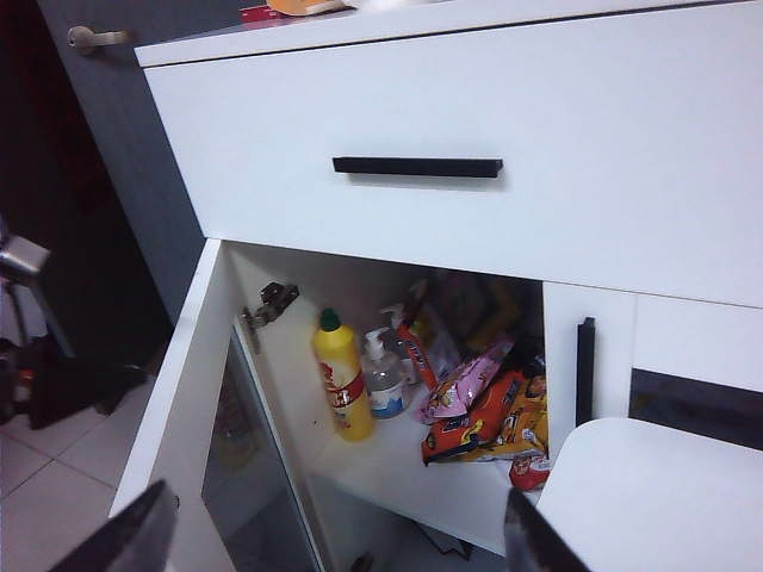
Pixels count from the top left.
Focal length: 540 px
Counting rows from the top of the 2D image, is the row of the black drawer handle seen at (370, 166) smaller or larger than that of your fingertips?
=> smaller
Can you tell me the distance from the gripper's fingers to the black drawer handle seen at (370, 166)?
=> 37 cm
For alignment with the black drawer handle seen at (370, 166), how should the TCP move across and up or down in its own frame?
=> left 1 cm; down 7 cm
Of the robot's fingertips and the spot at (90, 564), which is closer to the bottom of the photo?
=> the spot at (90, 564)
